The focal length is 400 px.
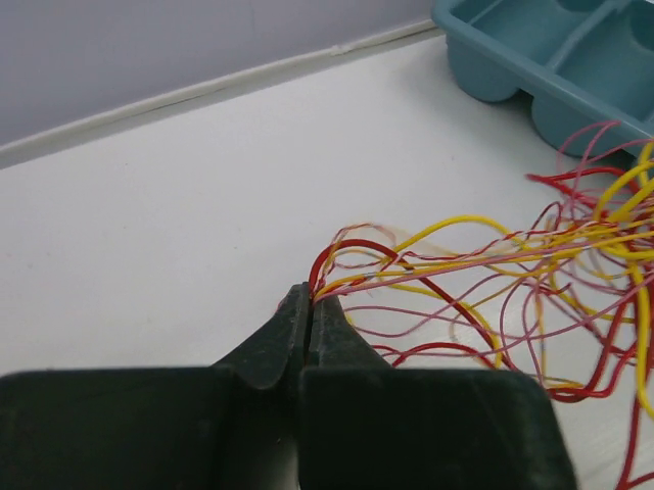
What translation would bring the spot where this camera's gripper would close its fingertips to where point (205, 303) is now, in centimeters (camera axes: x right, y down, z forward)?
(-11.3, 3.5, 23.4)

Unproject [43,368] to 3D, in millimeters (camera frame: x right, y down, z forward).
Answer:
(-258, 106, 357)

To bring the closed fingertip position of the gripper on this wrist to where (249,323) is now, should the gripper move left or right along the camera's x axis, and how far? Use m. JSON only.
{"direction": "left", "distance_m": 0.069}

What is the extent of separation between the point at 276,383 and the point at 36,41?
1.645ft

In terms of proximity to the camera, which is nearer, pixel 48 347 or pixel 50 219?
pixel 48 347

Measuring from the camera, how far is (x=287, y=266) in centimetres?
40.0

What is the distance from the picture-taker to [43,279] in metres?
0.393

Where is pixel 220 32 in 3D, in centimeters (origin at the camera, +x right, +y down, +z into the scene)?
(-13.1, -26.0, 47.2)

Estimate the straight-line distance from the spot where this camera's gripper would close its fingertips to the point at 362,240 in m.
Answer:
0.260

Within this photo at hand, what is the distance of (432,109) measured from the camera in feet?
1.630

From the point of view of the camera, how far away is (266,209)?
1.411ft

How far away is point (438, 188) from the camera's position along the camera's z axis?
0.444 m

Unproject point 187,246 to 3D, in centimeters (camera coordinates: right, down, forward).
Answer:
(-14.6, -0.4, 41.0)

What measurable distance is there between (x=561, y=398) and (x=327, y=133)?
364 mm

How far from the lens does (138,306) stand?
38.1 cm

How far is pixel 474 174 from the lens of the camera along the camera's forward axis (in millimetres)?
453

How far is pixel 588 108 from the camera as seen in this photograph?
381mm

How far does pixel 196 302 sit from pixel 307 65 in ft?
1.148

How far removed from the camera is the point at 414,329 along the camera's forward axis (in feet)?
1.222

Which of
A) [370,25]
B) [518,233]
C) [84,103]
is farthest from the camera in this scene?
[370,25]

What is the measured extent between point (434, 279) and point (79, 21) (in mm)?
442

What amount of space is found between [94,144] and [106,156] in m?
0.027

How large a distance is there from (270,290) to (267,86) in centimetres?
28.4

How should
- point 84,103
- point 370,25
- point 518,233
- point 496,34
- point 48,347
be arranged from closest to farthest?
point 48,347 < point 518,233 < point 84,103 < point 496,34 < point 370,25

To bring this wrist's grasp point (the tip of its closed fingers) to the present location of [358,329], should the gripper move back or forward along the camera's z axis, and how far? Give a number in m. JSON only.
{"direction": "forward", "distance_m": 0.223}

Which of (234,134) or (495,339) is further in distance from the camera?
(234,134)
